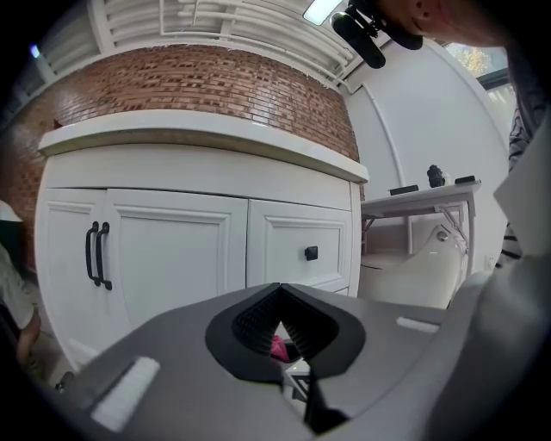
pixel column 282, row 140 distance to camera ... 23.8 centimetres
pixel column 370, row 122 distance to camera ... 103.3 centimetres
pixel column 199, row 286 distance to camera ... 19.8 centimetres
